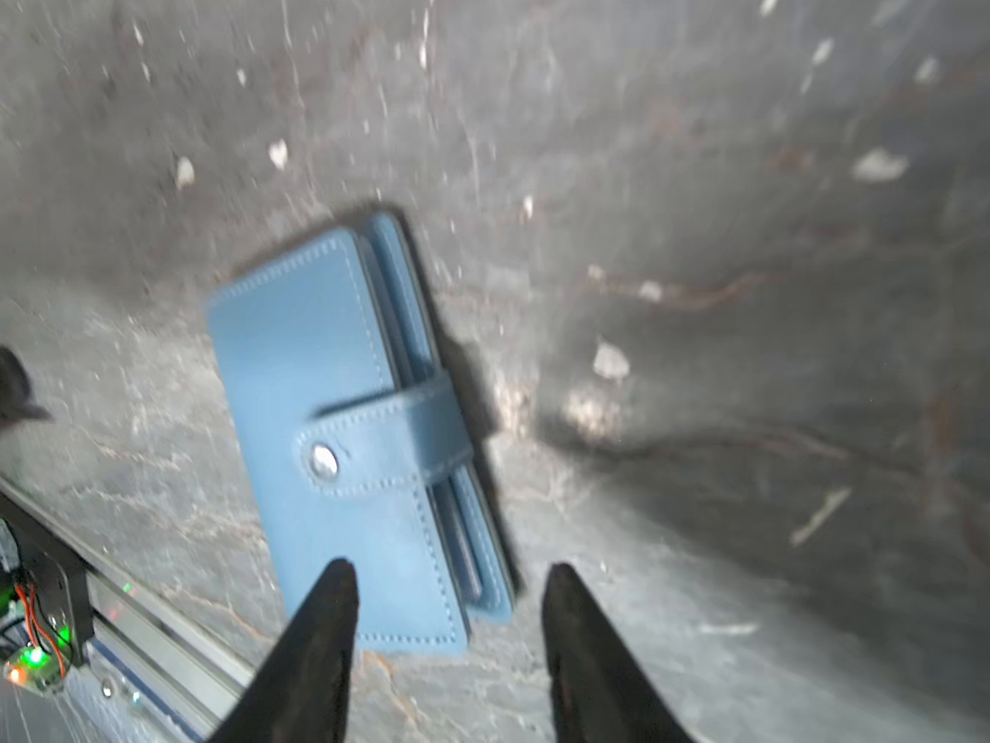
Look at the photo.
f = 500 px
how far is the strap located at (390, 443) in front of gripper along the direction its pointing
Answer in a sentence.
Along the tool axis, the strap located at (390, 443) sits beyond the tool tip by 3.2 centimeters.
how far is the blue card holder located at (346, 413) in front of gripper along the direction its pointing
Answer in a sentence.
Along the tool axis, the blue card holder located at (346, 413) sits beyond the tool tip by 4.0 centimeters.
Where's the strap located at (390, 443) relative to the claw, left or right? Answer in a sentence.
The lateral correction needed for the strap located at (390, 443) is to the left.
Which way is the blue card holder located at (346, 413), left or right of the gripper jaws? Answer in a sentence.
Aligning the TCP with the blue card holder located at (346, 413) requires a shift to the left.
